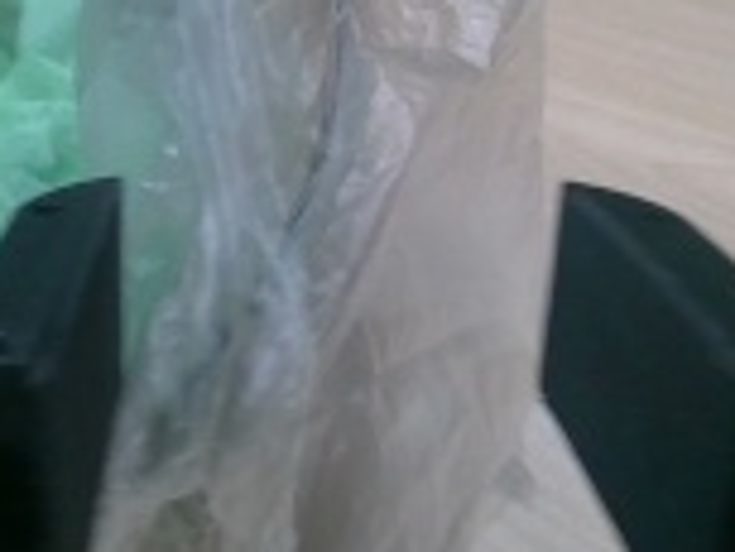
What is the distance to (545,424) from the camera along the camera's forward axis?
272 mm

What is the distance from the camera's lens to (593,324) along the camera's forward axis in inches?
3.73

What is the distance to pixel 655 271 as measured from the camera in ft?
0.28

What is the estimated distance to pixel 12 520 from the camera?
0.07 m

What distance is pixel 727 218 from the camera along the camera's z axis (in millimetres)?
295

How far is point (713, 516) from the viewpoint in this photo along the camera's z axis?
0.08 metres

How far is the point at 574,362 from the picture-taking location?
9.9cm

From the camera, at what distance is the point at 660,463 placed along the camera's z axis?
84mm

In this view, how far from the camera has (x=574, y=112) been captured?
0.32 metres
